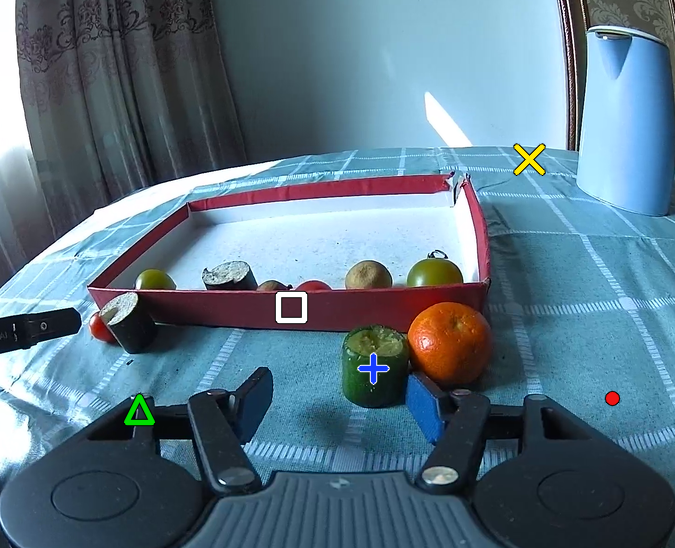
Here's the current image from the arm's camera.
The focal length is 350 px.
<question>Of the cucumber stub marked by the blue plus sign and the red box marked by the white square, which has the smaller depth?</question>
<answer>the cucumber stub</answer>
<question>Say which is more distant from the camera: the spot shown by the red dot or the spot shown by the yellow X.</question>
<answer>The spot shown by the yellow X is further.</answer>
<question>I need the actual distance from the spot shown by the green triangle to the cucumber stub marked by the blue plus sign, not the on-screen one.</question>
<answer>It comes to 9.9 centimetres.</answer>
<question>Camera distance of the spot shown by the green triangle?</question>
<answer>Approximately 7.7 centimetres.</answer>
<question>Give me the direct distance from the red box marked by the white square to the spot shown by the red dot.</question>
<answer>Roughly 18.5 centimetres in a straight line.</answer>
